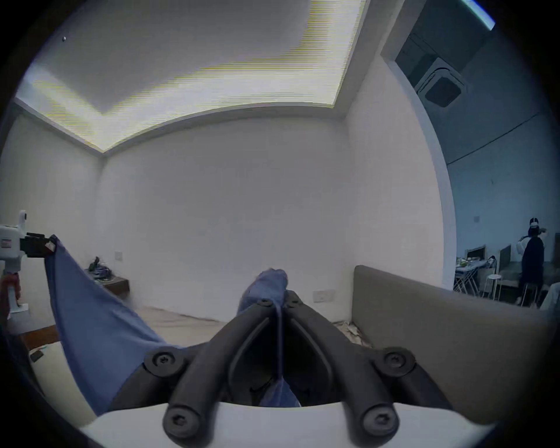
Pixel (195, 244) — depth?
approximately 129.0 cm
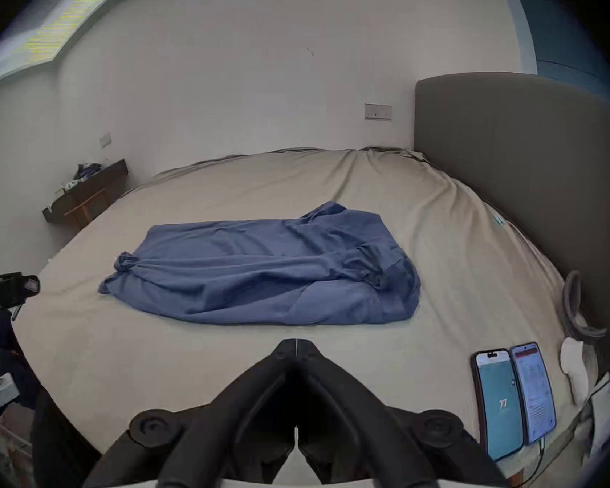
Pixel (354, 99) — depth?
approximately 106.5 cm
